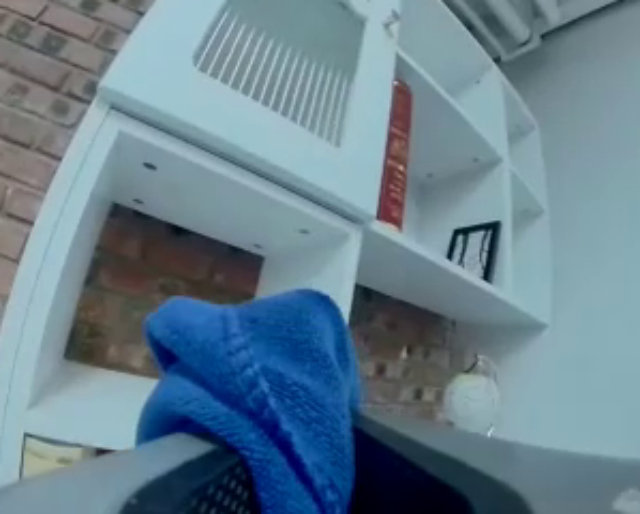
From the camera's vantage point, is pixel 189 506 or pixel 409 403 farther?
pixel 409 403

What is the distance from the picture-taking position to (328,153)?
334 mm

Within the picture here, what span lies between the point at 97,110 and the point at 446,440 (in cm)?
31.0

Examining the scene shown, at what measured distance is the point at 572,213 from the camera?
104.4 centimetres

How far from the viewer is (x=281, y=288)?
46.2cm

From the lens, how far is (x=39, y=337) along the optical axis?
0.183m

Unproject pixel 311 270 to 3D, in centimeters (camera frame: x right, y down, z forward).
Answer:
(-1.1, 1.8, 41.1)

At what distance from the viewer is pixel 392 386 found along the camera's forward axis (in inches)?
31.93

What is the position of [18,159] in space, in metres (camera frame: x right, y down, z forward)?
(-0.488, -0.160, 0.394)

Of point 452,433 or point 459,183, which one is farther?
point 459,183

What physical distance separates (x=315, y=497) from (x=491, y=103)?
94.1 centimetres

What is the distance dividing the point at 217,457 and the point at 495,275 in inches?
26.30

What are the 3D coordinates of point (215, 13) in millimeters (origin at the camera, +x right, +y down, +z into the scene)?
(-105, -249, 275)

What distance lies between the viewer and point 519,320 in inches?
28.67

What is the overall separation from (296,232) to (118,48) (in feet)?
1.750

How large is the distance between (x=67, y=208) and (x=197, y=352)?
0.663 ft

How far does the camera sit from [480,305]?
654 millimetres

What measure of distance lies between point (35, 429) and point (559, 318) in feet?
3.381

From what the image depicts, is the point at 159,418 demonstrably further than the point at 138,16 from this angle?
No

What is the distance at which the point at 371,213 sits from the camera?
1.179 ft

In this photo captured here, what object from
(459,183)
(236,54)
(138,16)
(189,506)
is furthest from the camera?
(459,183)

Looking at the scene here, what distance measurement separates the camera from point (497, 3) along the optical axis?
103.8 centimetres

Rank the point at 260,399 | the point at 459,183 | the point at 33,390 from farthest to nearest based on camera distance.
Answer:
the point at 459,183, the point at 33,390, the point at 260,399
